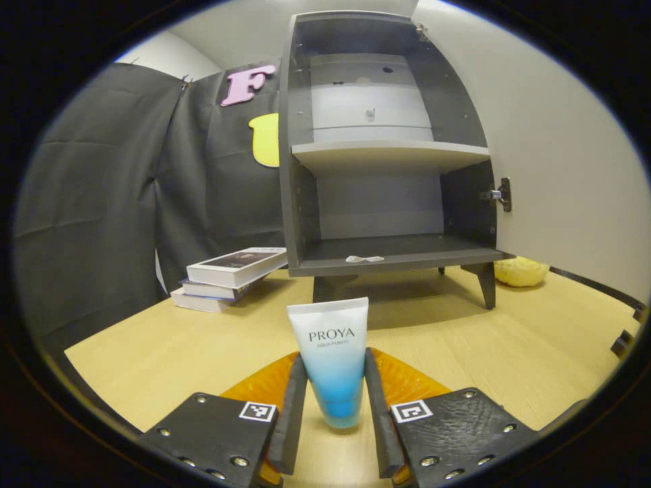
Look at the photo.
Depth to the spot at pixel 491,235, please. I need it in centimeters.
33.1 cm

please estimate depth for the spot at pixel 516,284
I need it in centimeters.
39.0 cm

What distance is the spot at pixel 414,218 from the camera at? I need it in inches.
23.0 in

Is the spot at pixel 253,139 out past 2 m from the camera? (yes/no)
no

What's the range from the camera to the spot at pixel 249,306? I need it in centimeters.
51.4 cm

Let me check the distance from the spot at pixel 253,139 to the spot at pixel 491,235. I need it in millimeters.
999 mm

